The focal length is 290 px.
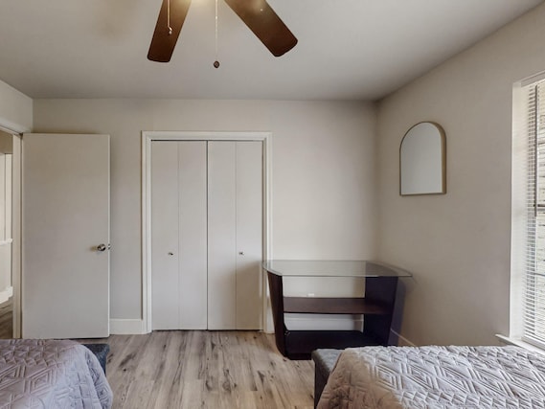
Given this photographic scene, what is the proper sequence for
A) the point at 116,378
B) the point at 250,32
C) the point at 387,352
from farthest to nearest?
the point at 116,378, the point at 250,32, the point at 387,352

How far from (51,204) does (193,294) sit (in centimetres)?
160

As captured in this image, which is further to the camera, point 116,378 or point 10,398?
point 116,378

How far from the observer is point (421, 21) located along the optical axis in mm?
1709

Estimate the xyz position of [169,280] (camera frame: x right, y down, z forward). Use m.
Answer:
(-1.05, 0.76, 2.90)

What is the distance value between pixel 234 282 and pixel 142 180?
1.37 metres

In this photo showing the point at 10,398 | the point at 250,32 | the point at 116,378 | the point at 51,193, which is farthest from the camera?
the point at 51,193

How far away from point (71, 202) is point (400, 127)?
10.4 ft

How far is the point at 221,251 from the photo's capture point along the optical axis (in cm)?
294

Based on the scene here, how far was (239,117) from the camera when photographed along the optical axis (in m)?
2.93

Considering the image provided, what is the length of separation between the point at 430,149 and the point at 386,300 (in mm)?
1323

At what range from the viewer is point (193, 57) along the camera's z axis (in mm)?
2073

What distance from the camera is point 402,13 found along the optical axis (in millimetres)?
1638

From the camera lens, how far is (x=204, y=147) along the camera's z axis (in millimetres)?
2924

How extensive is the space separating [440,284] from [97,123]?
336cm

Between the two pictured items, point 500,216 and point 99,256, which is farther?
point 99,256

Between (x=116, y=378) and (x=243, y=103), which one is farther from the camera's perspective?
(x=243, y=103)

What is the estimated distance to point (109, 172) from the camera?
2.75 m

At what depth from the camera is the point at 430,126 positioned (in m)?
2.30

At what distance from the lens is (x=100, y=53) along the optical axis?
196cm

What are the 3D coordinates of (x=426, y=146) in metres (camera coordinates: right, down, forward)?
(1.21, -0.46, 2.34)

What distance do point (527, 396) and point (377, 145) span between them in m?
2.38

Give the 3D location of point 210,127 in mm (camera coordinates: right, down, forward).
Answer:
(-633, -773, 2911)
